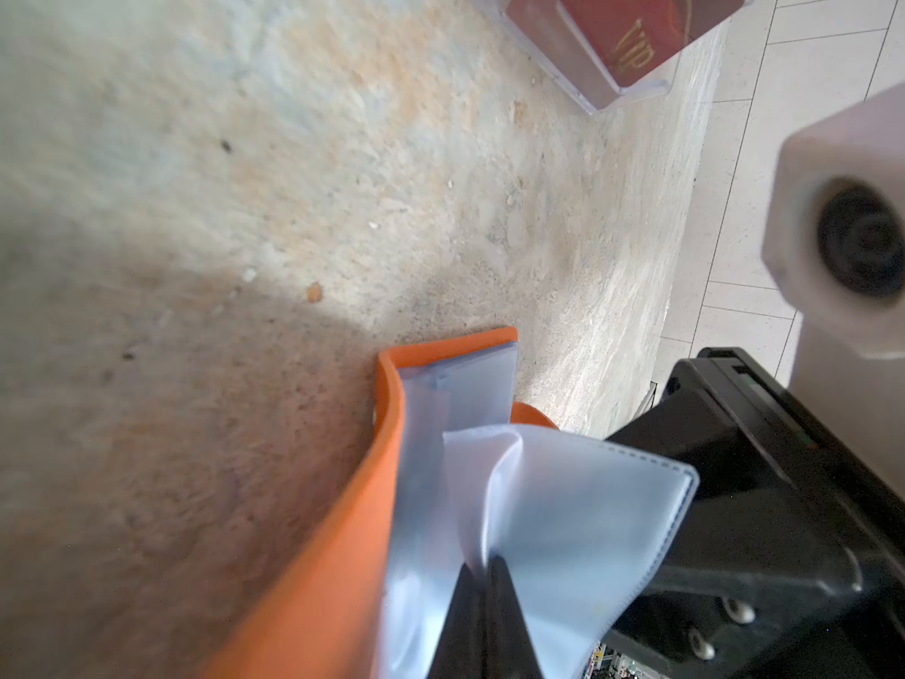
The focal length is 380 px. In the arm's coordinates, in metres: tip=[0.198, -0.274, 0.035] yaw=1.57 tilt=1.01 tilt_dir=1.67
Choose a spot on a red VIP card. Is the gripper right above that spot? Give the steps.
Red VIP card: pixel (622, 35)
Going straight down, the gripper lands at: (388, 529)
Gap right in the image ~ 0.095 m
Gap up in the image ~ 0.129 m
Image right, in the arm's axes = (cos(yaw), sin(yaw)) = (cos(1.57), sin(1.57)) = (0.001, 1.000)
Image up, in the arm's axes = (-sin(yaw), cos(yaw)) = (-1.000, 0.001)
Move = gap right * image right + gap up * image up = 0.095 * (0.001, 1.000) + 0.129 * (-1.000, 0.001) = (-0.129, 0.095) m
Goal = tip + move = (0.198, -0.274) + (-0.129, 0.095) = (0.069, -0.179) m
Length of the move = sqrt((-0.129)**2 + 0.095**2) = 0.160 m
Lined up (within 0.02 m)? 0.160 >= 0.02, so no
